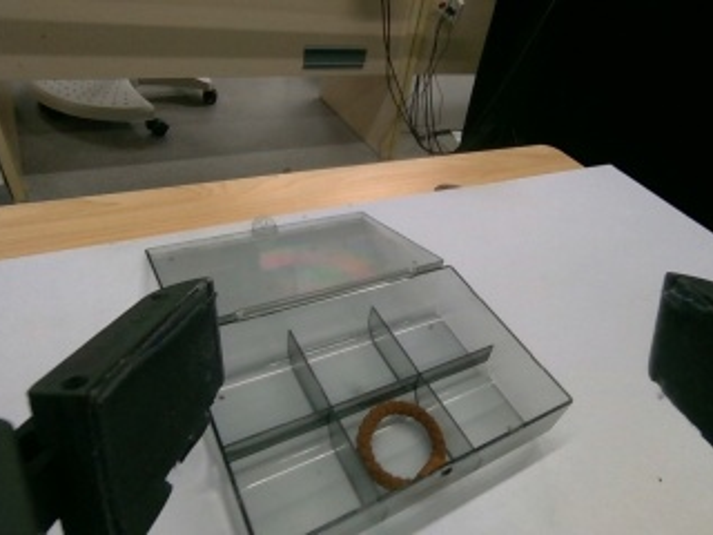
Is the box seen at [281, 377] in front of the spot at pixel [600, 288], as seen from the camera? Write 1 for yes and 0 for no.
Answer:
1
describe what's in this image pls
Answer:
A clear grey plastic compartment box sits on a white surface with a brown ring in one of its sections, and dark gripper fingers show at both sides.
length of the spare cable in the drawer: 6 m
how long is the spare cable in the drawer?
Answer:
The spare cable is 6 m long.
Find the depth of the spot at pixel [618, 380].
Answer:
The scene depth at the spot at pixel [618, 380] is 339 mm.
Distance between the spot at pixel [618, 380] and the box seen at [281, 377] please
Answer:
Taking depth into account, the spot at pixel [618, 380] and the box seen at [281, 377] are 239 mm apart.
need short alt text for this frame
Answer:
Brown ring in a divided clear plastic box, seen between two gripper fingers.
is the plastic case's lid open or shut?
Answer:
The lid is open.
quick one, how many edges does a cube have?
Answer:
12 edges
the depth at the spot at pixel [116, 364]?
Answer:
The spot at pixel [116, 364] lies at roughly 65 mm from the camera.
